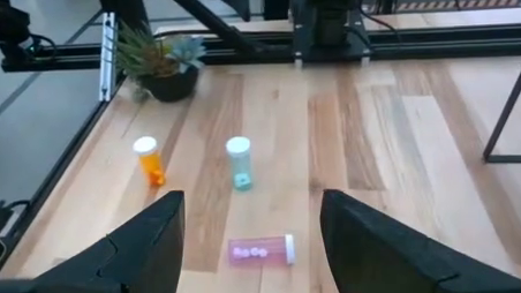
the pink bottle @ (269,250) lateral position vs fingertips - Right: 3.8cm.
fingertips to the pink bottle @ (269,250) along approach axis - 21.3cm.
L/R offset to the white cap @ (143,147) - Left: 9.8cm.
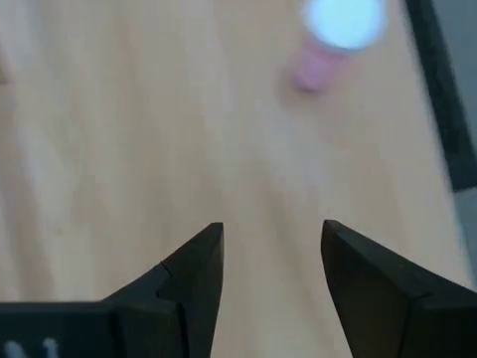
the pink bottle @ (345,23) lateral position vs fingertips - Right: 2.7cm.
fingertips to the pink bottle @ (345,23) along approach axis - 3.4cm.
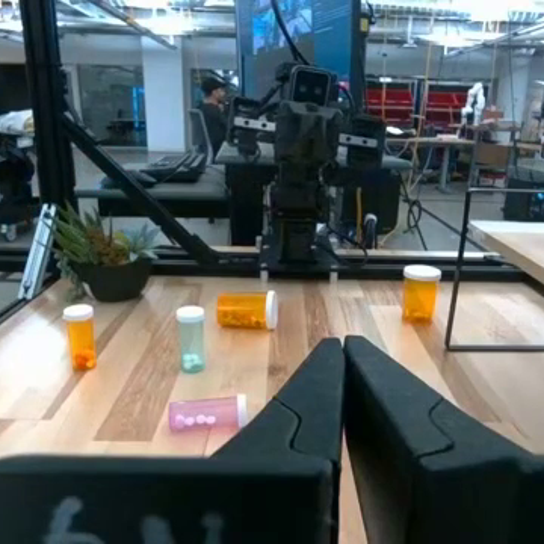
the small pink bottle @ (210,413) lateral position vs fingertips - Left: 8.7cm.
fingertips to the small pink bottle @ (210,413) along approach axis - 26.2cm.
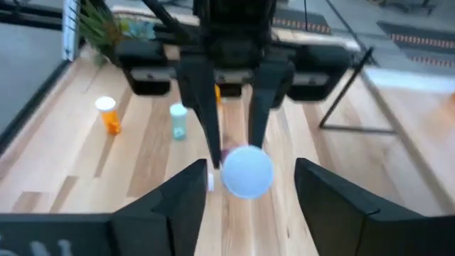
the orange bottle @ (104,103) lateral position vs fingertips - Left: 19.9cm.
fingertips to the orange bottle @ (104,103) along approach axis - 23.6cm.
